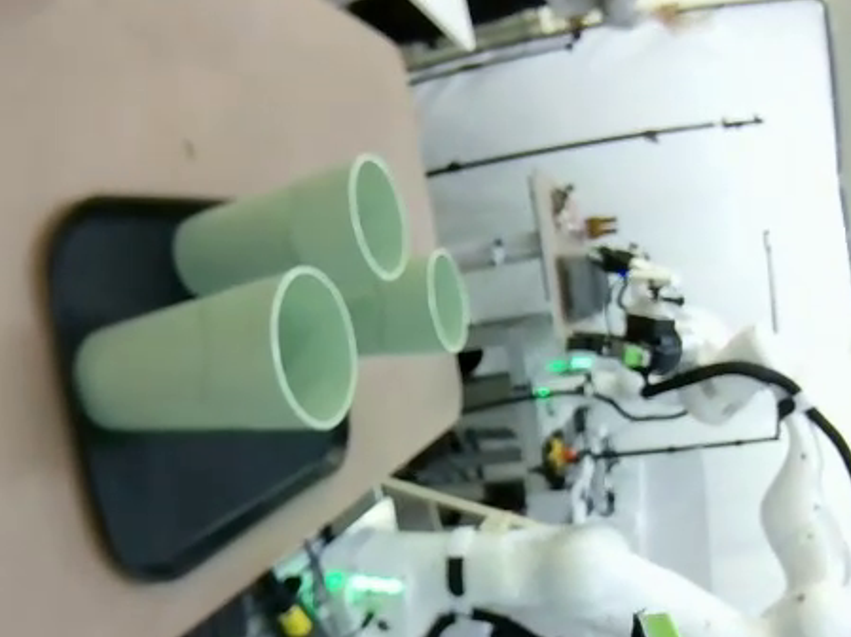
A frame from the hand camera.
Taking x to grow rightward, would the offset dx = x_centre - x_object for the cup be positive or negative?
Positive
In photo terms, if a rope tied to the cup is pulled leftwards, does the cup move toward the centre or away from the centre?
Away from the centre
